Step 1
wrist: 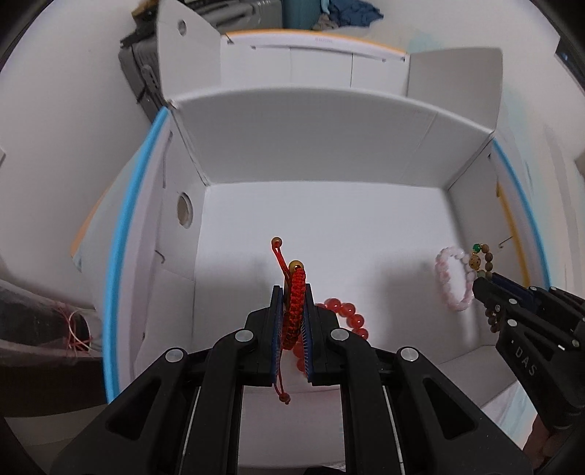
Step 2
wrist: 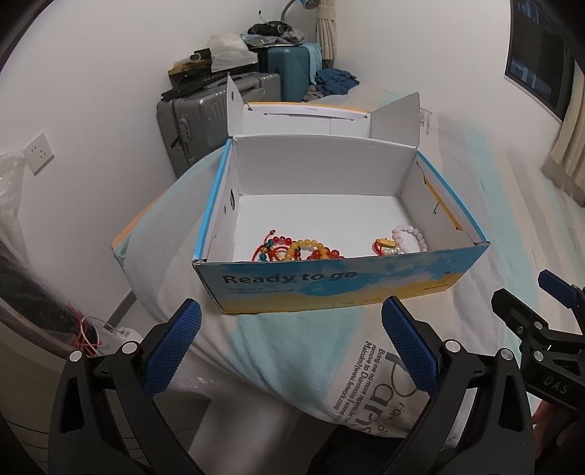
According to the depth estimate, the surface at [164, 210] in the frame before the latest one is 15.1cm from the camera.
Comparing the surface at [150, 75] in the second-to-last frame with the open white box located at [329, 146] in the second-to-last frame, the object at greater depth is the surface at [150, 75] in the second-to-last frame.
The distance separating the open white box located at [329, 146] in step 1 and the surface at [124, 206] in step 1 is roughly 18.0cm.
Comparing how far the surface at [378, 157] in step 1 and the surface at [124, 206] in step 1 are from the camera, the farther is the surface at [378, 157] in step 1.
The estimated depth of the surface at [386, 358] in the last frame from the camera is 23.0cm.
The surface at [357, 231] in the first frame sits 23.0cm from the camera.
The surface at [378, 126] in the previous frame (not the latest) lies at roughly 17.6cm from the camera.
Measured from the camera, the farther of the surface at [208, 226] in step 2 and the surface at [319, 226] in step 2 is the surface at [319, 226] in step 2.
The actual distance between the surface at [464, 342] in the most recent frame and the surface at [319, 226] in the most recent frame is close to 30.3cm.
